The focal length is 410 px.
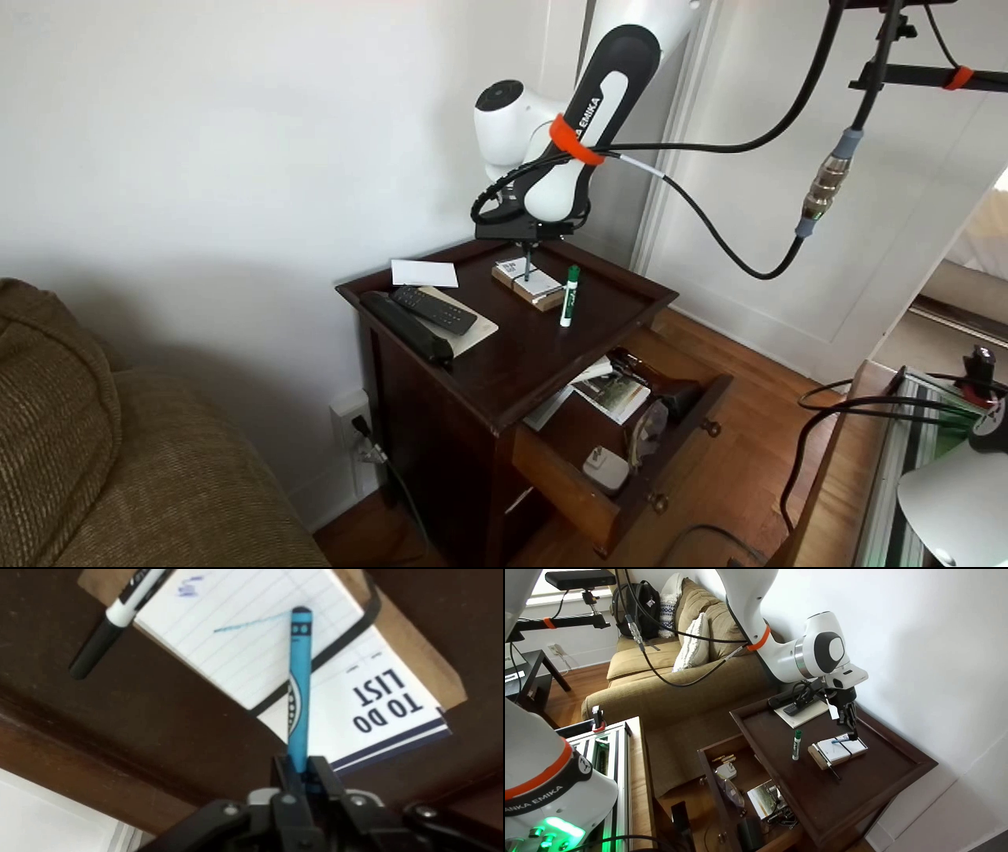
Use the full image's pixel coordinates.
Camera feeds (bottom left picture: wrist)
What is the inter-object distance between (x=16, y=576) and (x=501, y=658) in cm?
22.9

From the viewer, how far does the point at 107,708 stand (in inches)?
9.76

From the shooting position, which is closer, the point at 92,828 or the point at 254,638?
the point at 254,638

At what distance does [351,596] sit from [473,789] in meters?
0.167

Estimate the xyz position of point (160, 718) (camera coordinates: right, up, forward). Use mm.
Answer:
(-56, -5, 249)

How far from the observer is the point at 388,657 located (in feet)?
0.570

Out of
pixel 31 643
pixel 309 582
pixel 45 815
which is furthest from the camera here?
pixel 45 815

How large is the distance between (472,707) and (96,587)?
191 millimetres

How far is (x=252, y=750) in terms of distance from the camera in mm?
260

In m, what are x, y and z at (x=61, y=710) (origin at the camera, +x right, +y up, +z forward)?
(-0.122, 0.000, 0.255)

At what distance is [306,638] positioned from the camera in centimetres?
16.5

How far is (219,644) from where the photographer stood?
179mm

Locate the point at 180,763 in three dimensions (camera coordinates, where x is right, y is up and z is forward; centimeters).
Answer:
(-5.0, -3.7, 28.0)

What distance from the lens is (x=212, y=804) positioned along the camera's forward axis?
119 mm

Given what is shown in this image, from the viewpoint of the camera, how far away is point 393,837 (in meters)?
0.102

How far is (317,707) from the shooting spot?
0.196m

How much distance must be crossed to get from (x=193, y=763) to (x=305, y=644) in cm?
14.3

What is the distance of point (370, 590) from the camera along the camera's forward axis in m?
0.167

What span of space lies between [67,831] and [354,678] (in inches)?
52.77

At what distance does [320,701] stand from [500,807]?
0.462 feet

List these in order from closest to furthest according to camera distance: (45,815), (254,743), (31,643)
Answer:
1. (31,643)
2. (254,743)
3. (45,815)

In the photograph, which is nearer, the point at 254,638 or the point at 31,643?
the point at 254,638

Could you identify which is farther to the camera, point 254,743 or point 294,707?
point 254,743
